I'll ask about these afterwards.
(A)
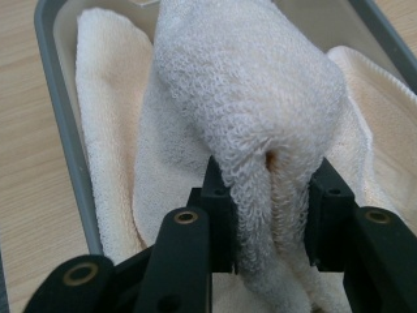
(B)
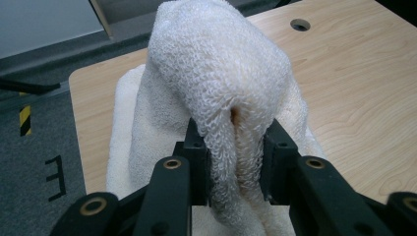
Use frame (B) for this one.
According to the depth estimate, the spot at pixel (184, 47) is 8.6 cm from the camera.
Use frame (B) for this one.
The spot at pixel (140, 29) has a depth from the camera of 140.2 cm.
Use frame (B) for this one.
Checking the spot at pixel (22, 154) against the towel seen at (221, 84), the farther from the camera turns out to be the spot at pixel (22, 154).
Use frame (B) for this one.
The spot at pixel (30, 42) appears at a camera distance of 119.7 cm.
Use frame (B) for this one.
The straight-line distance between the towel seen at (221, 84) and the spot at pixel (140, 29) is 151.2 cm.
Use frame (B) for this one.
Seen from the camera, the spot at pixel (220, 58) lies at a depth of 8.1 cm.
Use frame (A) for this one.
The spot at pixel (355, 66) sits 18.2 cm from the camera.
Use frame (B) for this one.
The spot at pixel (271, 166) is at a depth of 8.1 cm.
